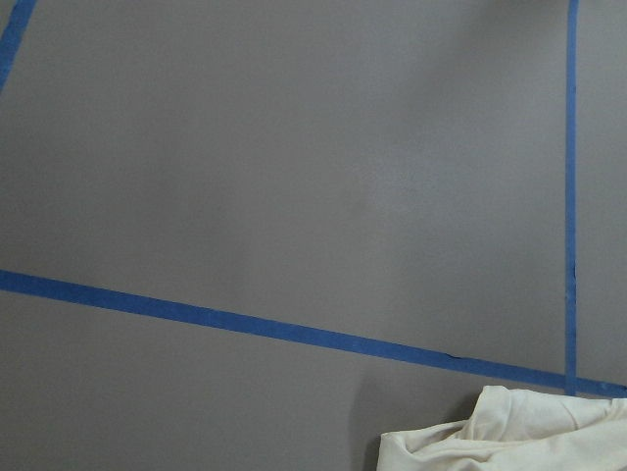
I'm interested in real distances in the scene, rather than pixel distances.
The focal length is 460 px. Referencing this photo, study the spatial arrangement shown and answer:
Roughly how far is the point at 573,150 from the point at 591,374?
17.3cm

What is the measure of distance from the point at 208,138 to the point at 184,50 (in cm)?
6.0

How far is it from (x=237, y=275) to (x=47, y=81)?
0.153 meters

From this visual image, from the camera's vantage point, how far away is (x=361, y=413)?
0.273 metres

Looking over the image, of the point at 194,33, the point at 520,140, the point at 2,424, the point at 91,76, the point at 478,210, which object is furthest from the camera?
the point at 520,140

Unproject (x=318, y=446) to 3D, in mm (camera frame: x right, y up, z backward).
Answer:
(3, -120, -262)

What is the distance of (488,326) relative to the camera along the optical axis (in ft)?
1.019

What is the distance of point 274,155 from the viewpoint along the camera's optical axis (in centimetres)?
29.0

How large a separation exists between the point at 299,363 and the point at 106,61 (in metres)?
0.212

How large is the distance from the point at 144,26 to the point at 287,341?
211mm

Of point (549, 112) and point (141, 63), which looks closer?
point (141, 63)

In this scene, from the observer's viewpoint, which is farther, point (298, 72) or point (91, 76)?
point (298, 72)

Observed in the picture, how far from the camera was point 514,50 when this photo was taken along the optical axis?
0.370 meters

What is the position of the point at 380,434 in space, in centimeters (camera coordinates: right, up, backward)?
(4.0, -11.8, -27.4)

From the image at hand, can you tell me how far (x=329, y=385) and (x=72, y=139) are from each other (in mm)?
203

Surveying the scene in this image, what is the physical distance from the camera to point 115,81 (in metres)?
0.268

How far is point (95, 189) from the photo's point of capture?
0.253 metres

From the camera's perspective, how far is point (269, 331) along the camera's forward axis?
0.874 ft

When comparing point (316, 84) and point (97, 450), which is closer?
point (97, 450)

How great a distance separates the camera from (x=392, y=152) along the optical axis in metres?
0.316

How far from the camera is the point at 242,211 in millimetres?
276

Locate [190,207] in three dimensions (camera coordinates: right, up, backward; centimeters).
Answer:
(-7.2, 1.8, -26.7)

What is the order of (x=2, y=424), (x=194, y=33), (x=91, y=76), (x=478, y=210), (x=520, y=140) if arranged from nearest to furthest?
(x=2, y=424) → (x=91, y=76) → (x=194, y=33) → (x=478, y=210) → (x=520, y=140)
